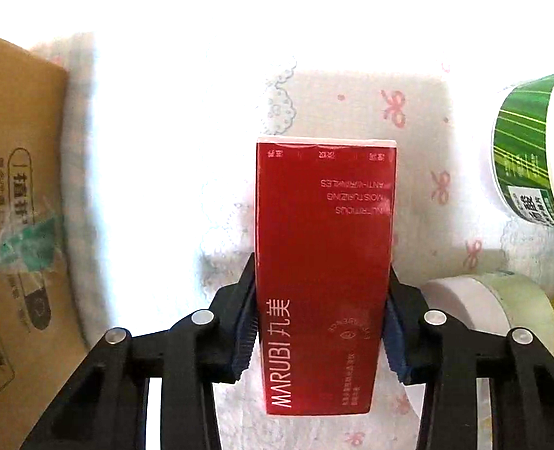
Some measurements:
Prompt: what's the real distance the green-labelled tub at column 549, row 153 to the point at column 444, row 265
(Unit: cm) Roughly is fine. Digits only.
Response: 7

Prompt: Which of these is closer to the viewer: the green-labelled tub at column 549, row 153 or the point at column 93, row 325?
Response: green-labelled tub at column 549, row 153

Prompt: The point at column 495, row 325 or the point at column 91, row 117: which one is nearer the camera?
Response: point at column 495, row 325

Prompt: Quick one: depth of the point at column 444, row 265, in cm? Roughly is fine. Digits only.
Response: 12

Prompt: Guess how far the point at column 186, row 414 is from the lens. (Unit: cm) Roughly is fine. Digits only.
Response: 5

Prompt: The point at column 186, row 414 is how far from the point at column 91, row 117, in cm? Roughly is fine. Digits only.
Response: 12

